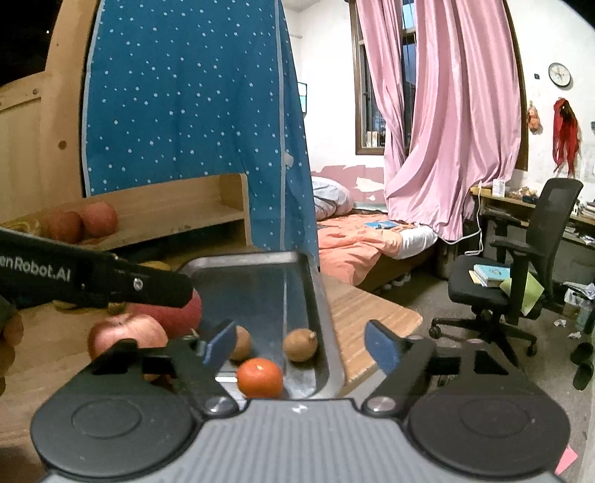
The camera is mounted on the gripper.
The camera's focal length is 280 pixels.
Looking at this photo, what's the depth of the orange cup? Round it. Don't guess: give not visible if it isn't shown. not visible
Give me the difference in range between the point at <360, 133> and the point at <247, 232>, the first being farther. Round it. 213 cm.
Which is closest to the camera between the point at <460, 122> and the point at <325, 53>? The point at <460, 122>.
What is the distance between the camera and the metal tray? Round it. Don't guess: give not visible if it isn't shown. 29 cm.
Find the office chair and give the pixel. Don't guess: give not visible if it isn't shown. <521, 260>
